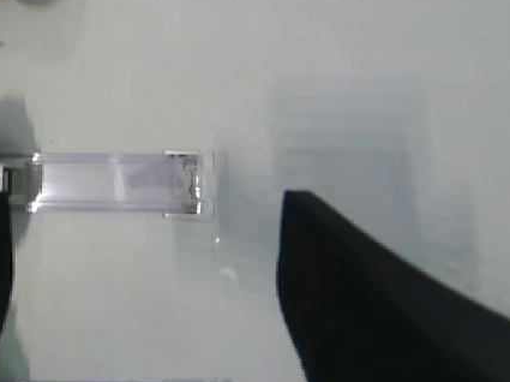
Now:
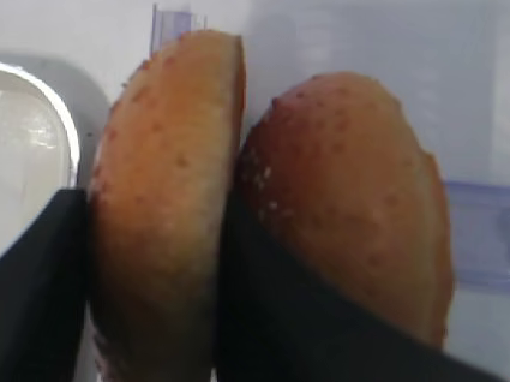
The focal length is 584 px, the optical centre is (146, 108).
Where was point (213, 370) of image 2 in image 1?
on the gripper
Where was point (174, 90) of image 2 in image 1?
out of view
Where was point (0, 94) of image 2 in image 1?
out of view
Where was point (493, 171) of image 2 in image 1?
out of view
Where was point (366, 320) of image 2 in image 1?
on the gripper
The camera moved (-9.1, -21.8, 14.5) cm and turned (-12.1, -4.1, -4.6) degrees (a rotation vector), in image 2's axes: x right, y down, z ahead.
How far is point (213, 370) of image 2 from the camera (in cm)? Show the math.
Match in image 1: it moves with the camera, so can't triangulate
Depth by eye: about 10.6 cm
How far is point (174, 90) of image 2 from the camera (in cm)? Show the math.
Match in image 1: out of view, so can't triangulate
Depth by eye: about 10.8 cm
